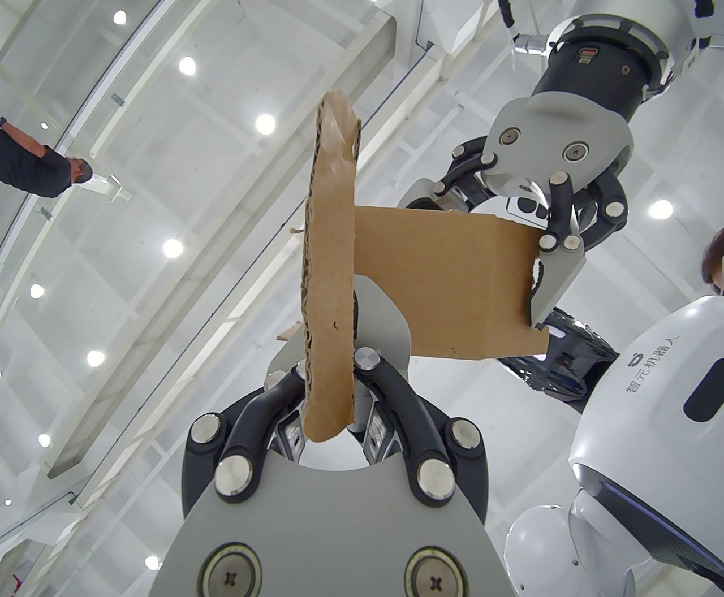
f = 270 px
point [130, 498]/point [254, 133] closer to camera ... point [254, 133]
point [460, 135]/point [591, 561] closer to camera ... point [591, 561]
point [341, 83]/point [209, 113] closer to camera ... point [341, 83]
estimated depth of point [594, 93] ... 0.13 m
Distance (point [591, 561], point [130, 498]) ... 7.84 m
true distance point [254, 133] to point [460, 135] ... 2.68 m
